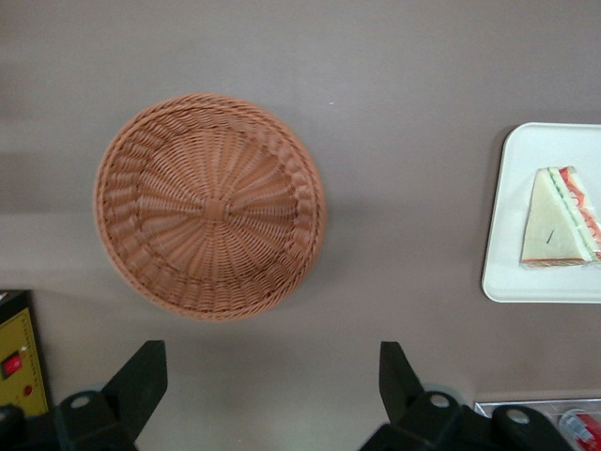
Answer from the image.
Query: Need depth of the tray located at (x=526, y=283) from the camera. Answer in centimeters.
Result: 55.5
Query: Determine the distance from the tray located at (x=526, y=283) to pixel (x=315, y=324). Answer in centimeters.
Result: 32.9
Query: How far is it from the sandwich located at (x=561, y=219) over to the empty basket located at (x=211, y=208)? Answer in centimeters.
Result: 45.9
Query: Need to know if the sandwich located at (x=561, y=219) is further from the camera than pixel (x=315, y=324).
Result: No
